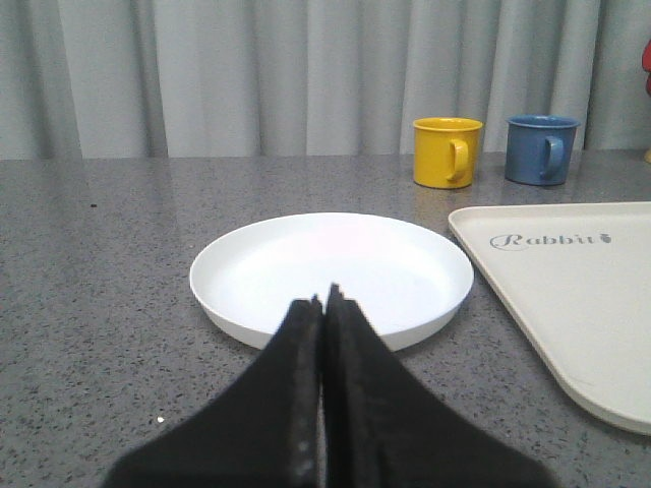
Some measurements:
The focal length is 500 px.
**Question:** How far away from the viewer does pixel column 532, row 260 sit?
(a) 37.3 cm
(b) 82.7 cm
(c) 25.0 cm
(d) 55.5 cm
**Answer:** a

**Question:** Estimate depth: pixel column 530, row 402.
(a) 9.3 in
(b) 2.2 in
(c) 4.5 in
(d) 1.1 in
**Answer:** a

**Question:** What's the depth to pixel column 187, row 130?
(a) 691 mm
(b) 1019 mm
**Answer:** a

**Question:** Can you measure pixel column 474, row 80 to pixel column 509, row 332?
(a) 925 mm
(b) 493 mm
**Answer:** b

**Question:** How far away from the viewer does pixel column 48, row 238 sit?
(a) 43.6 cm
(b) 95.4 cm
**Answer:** a

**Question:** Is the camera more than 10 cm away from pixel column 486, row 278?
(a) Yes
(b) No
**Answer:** a

